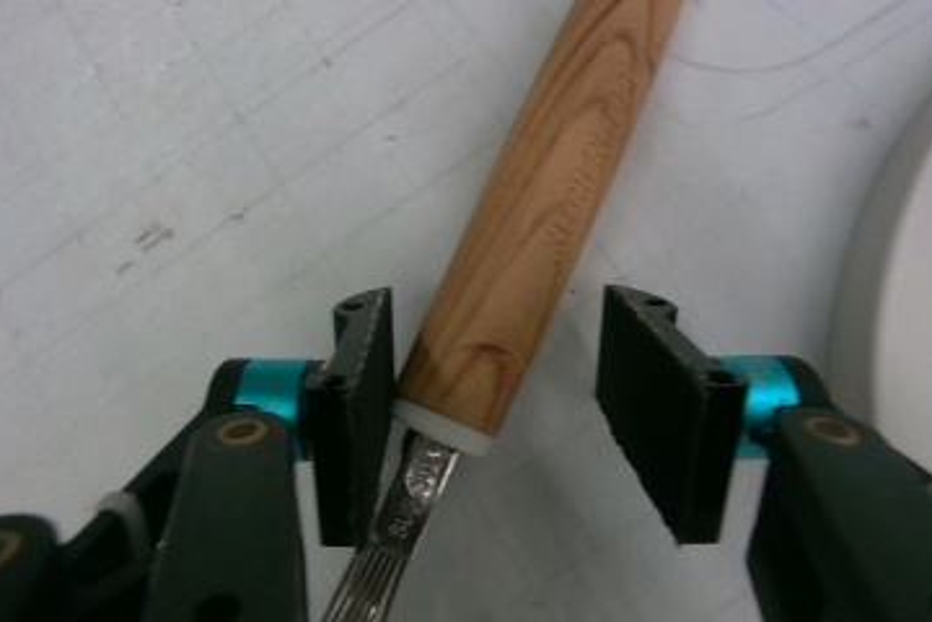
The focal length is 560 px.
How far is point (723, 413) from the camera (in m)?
0.064
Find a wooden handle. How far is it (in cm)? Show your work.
Pixel: (526, 234)
Edge pixels: (493, 177), (592, 223)
Span in the image = √((592 − 493)² + (223 − 177)²) = 109 px
Real span ≈ 1.8 cm
Depth = focal length × real span / span in the image = 560 × 1.8 / 109 = 9.2 cm
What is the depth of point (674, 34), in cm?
11.2
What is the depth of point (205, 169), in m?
0.126
